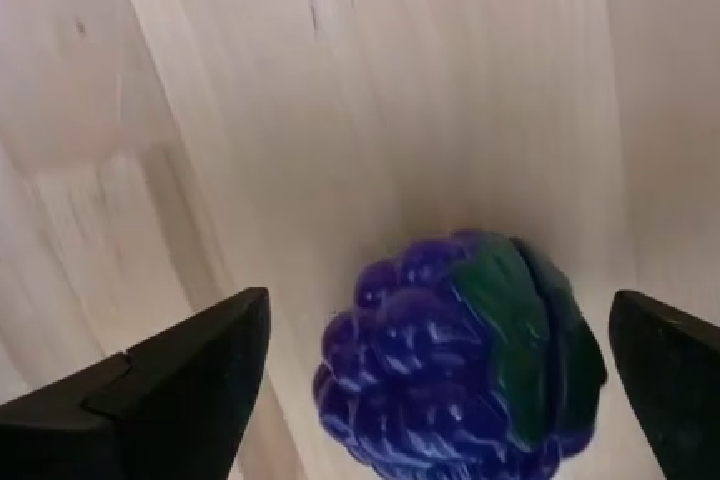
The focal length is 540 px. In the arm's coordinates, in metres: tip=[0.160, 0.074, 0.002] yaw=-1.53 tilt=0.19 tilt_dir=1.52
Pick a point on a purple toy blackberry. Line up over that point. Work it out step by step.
Purple toy blackberry: pixel (458, 364)
Where the gripper would land: (443, 313)
Error right in the picture ≈ 0.005 m
Error up in the picture ≈ 0.006 m (as if seen from straight overhead; perspective puts the point's pixel below the landing spot)
Picture right, in the arm's axes = (cos(yaw), sin(yaw)) = (cos(-1.53), sin(-1.53)) = (0.041, -0.999)
Picture up, in the arm's axes = (-sin(yaw), cos(yaw)) = (0.999, 0.041)
Move = error right * picture right + error up * picture up = 0.005 * (0.041, -0.999) + 0.006 * (0.999, 0.041) = (0.006, -0.005) m
New position = tip + move = (0.160, 0.074) + (0.006, -0.005) = (0.166, 0.069) m
Length of the move = sqrt(0.006^2 + (-0.005)^2) = 0.008 m
Lined up before moving (within 0.02 m)? 0.008 < 0.02, so yes
